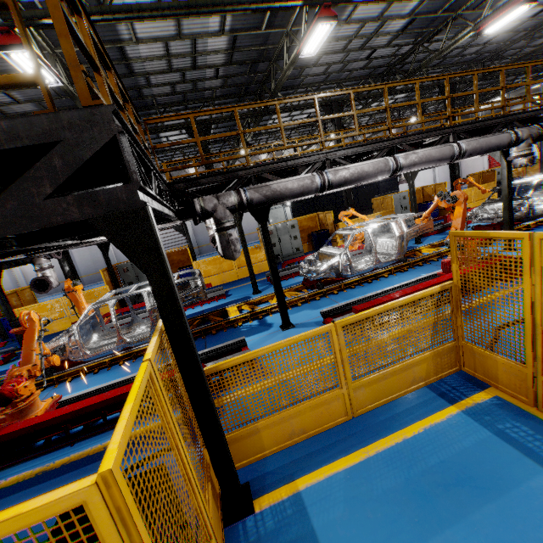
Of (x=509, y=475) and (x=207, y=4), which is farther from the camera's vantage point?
(x=207, y=4)

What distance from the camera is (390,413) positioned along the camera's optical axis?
3.84 metres

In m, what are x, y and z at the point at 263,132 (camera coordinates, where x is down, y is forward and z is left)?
(-11.21, 21.94, 0.65)

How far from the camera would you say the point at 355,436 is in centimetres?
361

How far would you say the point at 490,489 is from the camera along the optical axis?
2.68 meters

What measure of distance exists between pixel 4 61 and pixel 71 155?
410 inches

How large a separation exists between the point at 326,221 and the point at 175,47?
10640 millimetres

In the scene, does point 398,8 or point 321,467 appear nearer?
point 321,467

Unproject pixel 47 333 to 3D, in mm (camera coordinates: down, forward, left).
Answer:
(2857, 12438, 10280)

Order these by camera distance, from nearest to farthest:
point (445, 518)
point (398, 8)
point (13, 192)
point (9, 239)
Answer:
point (13, 192) < point (445, 518) < point (9, 239) < point (398, 8)

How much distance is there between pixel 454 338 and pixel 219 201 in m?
4.95

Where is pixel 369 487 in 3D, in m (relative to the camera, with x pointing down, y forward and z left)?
(2.36, 2.96, -1.07)

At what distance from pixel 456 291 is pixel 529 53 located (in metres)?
20.5

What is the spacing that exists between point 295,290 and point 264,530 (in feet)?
24.2

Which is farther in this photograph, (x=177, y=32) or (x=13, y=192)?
(x=177, y=32)

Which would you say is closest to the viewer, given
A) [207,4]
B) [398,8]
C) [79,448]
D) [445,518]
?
[445,518]

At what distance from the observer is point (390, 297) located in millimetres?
6148

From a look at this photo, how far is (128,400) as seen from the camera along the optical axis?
1.60m

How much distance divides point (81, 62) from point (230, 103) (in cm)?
753

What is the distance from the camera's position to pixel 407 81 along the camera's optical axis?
23.4ft

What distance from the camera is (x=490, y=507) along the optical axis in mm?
2545

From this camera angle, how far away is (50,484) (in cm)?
402

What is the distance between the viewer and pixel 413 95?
2180 cm
